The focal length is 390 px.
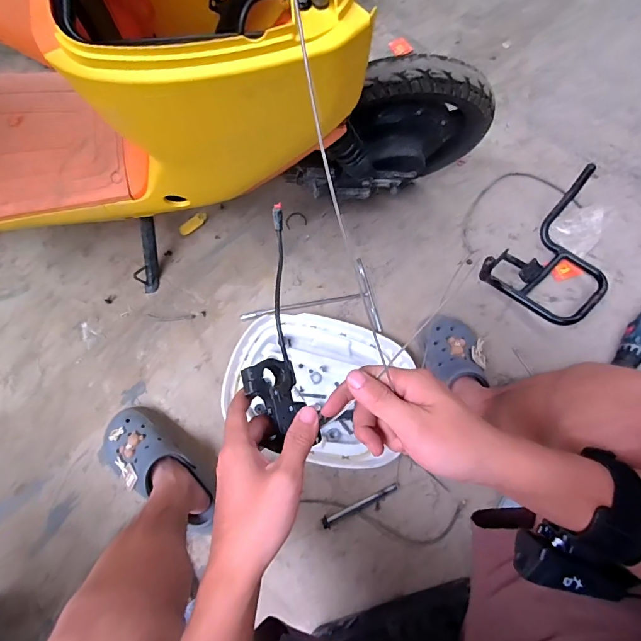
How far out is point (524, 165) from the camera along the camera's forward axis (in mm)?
955

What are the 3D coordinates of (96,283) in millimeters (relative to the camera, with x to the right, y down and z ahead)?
(-495, -81, 870)

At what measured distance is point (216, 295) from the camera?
858 millimetres

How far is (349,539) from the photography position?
686mm

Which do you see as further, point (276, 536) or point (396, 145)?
point (396, 145)

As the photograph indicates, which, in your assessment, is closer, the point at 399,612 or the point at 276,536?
the point at 276,536

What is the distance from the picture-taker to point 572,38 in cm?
113.8

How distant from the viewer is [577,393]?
34.3 cm

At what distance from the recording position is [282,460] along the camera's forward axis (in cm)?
29.2

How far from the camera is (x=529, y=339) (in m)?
0.824

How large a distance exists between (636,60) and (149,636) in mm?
1608

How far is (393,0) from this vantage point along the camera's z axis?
1237mm

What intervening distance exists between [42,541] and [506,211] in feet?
3.754

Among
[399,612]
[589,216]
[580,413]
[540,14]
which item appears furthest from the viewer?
[540,14]

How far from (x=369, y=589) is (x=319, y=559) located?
94mm

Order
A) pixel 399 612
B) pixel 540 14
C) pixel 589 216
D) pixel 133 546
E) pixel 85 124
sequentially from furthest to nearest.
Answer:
pixel 540 14, pixel 589 216, pixel 85 124, pixel 399 612, pixel 133 546

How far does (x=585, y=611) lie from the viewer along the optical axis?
31.1 cm

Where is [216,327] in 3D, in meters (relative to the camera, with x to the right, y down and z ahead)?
(-0.218, 0.015, 0.829)

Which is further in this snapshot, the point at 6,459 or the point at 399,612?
the point at 6,459

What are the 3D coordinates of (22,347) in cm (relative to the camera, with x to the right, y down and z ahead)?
(-61.2, 5.5, 80.9)

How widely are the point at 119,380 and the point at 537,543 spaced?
759 mm

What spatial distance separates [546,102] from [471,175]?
1.173 feet

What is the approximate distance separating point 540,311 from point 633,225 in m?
0.352
